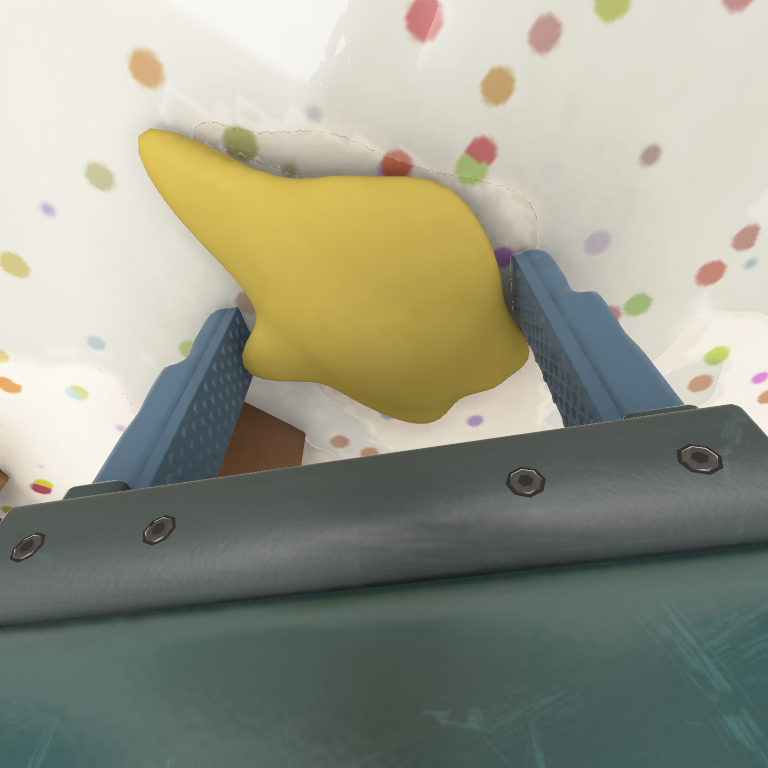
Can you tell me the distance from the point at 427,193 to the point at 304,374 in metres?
0.062

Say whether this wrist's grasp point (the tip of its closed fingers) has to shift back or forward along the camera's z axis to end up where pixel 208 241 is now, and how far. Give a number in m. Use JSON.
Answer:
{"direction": "back", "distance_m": 0.029}

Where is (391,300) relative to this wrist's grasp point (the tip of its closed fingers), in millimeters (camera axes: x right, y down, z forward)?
(4, 2, -23)

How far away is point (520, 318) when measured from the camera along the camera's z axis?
0.142 metres

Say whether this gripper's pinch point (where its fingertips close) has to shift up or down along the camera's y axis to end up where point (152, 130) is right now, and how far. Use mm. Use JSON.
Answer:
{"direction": "up", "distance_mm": 37}

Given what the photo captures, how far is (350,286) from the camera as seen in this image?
0.404 ft

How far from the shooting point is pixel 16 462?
202 millimetres

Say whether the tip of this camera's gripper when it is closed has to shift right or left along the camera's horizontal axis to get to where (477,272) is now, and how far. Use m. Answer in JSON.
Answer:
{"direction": "right", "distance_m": 0.028}

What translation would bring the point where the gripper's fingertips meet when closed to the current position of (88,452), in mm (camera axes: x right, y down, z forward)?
(-122, 53, 47)

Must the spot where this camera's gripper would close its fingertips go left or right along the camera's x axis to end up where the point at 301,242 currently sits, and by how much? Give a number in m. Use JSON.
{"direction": "left", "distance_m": 0.018}

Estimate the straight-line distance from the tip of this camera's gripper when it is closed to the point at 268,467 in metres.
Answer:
0.068

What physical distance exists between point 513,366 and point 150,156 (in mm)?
117

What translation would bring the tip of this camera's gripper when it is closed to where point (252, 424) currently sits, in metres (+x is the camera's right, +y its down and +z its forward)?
(-0.046, 0.039, 0.022)

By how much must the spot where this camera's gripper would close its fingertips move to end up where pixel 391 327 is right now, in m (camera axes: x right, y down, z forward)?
(0.004, 0.009, -0.021)

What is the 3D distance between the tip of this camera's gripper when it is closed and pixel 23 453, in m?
0.166

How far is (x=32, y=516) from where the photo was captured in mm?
73

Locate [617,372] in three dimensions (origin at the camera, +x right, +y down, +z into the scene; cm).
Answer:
(4.4, -0.2, 8.9)

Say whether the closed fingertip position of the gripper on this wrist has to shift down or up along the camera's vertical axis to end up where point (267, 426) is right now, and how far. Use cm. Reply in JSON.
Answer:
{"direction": "down", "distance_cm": 4.0}

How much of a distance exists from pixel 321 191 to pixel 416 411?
7.0 centimetres

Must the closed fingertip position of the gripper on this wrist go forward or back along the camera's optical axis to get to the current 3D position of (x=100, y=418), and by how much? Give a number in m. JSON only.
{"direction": "forward", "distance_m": 0.034}
